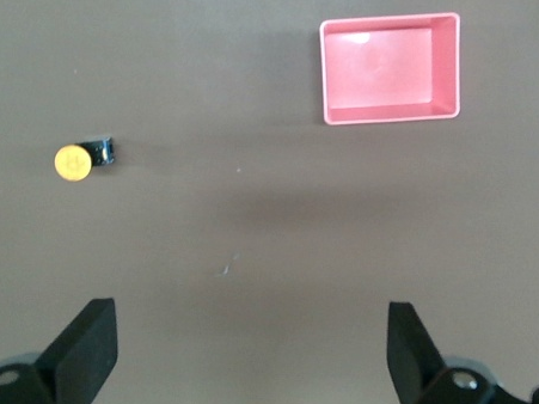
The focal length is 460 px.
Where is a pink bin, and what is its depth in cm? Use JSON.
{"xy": [390, 68], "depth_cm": 55.4}
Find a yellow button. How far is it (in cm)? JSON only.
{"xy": [73, 163], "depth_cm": 49.7}
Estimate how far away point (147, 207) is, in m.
0.587
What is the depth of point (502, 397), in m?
0.104
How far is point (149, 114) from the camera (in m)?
0.567
